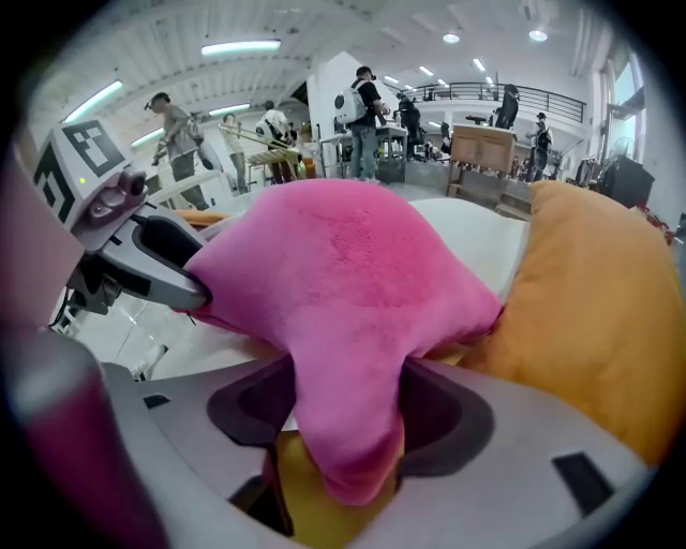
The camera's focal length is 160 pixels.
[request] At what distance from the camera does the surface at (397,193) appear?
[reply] Relative to the camera, the surface at (397,193) sits at a depth of 168 cm.
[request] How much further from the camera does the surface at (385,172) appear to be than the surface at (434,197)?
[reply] The distance from the camera to the surface at (385,172) exceeds that to the surface at (434,197) by 77 cm.
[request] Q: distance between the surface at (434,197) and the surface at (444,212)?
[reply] The surface at (434,197) and the surface at (444,212) sit about 156 cm from each other.
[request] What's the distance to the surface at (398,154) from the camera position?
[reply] Looking through the camera, the surface at (398,154) is about 210 cm away.
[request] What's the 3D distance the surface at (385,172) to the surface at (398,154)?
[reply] The surface at (398,154) lies at a distance from the surface at (385,172) of about 33 cm.
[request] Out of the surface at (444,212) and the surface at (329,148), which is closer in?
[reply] Of the surface at (444,212) and the surface at (329,148), the camera is closer to the surface at (444,212).
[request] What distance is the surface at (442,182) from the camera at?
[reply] The camera is separated from the surface at (442,182) by 184 cm.
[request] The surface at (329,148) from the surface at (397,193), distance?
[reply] The real-world distance between the surface at (329,148) and the surface at (397,193) is approximately 254 cm.
